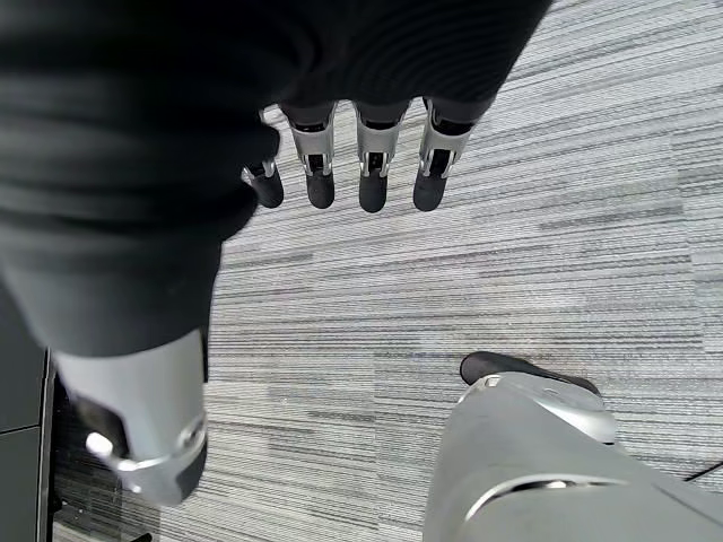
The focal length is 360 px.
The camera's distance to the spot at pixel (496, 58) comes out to 8 centimeters.
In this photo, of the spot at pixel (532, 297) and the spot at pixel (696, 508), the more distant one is the spot at pixel (532, 297).
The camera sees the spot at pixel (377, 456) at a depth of 61 centimeters.
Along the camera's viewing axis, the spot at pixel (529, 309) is 53 centimeters out.
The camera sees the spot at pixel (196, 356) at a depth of 8 centimeters.
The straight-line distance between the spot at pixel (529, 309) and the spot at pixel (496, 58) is 51 centimeters.
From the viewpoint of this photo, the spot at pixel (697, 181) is 46 centimeters away.
